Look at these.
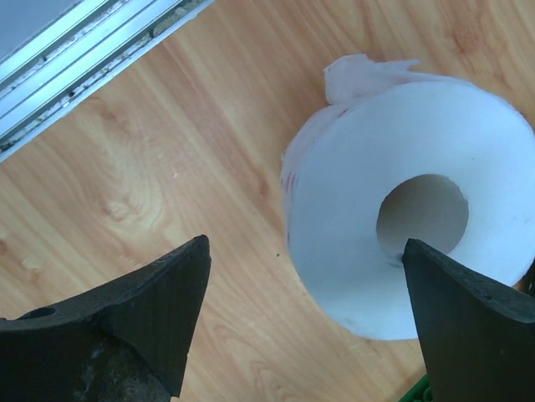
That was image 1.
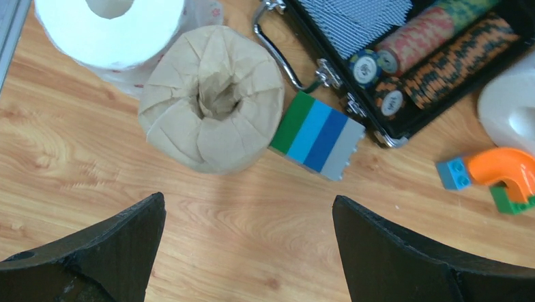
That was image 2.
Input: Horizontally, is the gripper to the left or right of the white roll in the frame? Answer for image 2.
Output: Right.
